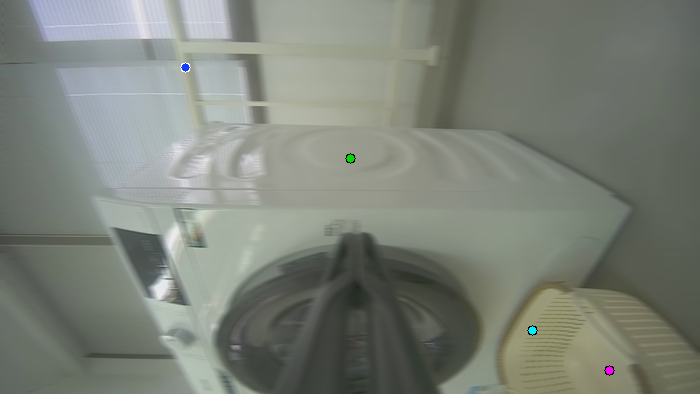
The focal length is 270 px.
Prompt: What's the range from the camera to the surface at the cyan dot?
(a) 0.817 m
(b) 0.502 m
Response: (b) 0.502 m

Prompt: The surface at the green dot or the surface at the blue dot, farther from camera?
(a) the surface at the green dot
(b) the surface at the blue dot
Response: (b) the surface at the blue dot

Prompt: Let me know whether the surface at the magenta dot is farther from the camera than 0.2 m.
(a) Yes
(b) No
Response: (a) Yes

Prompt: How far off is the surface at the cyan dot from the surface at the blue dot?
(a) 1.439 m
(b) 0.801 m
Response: (a) 1.439 m

